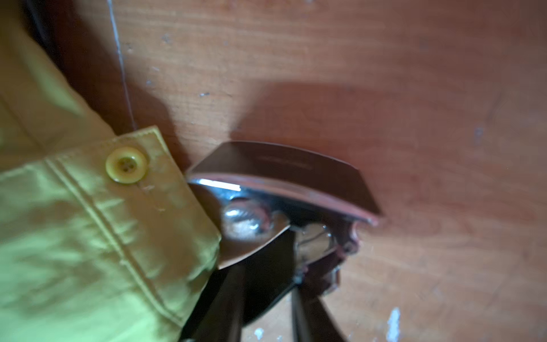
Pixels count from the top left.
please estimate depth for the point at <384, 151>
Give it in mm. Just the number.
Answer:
90
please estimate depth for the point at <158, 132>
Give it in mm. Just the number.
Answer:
100
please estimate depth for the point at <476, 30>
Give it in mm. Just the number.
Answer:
72
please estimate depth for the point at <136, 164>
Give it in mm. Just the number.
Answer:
91
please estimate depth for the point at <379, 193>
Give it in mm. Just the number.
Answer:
96
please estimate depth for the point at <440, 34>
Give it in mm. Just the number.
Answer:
74
